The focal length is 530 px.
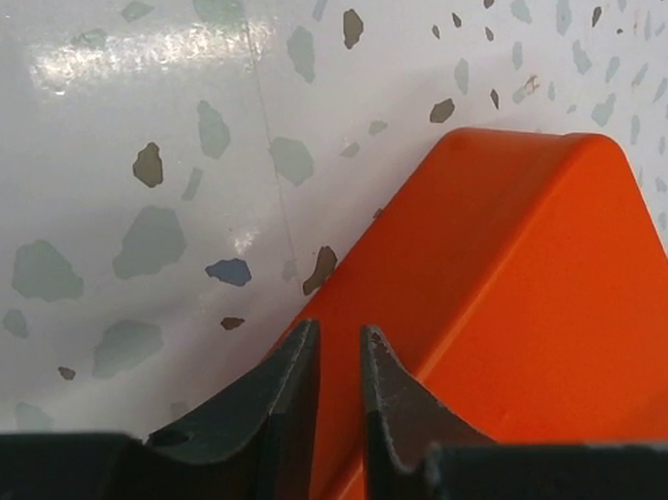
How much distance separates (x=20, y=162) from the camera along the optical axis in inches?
5.44

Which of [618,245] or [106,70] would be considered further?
[618,245]

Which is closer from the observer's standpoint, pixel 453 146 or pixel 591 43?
pixel 453 146

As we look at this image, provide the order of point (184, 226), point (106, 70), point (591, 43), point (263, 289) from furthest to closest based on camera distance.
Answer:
point (591, 43), point (263, 289), point (184, 226), point (106, 70)

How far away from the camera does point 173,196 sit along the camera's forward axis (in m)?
0.161

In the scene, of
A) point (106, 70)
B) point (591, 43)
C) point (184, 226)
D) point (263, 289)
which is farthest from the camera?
point (591, 43)

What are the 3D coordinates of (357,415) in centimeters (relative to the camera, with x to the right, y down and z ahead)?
(0.7, 4.6, 14.8)

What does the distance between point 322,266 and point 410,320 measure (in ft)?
0.161

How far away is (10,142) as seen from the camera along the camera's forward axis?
0.447 feet

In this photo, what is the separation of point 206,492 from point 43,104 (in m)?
0.126

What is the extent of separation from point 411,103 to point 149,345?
0.127 m

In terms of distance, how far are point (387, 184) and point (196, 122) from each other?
7.7cm

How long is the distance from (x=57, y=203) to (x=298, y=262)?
7.8 centimetres

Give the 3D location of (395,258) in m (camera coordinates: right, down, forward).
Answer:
(0.021, 0.003, 0.181)

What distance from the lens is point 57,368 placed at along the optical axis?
155mm

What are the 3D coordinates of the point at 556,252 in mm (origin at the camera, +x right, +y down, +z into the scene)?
(71, 1, 165)

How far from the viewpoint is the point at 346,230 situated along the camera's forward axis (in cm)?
19.8

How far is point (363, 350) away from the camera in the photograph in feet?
0.387

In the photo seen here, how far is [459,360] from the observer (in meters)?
0.151

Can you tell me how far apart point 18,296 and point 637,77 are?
1.008 feet

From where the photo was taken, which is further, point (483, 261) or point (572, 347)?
point (572, 347)

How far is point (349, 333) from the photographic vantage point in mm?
171

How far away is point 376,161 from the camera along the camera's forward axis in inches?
7.80
